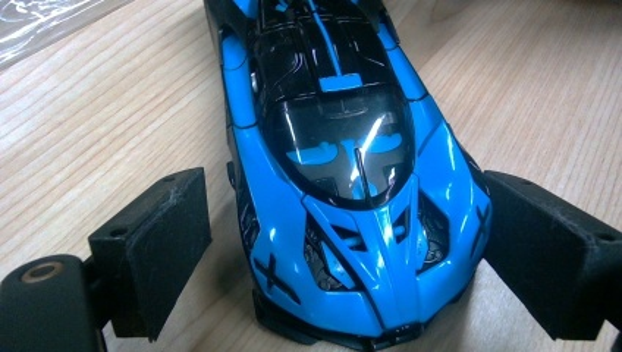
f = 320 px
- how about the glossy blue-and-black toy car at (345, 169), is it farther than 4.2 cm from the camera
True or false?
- true
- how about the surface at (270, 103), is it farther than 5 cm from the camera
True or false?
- true
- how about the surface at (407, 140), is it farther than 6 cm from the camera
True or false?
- true
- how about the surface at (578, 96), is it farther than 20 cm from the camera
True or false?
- false
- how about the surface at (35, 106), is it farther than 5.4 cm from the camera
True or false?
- true
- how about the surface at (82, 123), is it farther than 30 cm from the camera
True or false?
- false
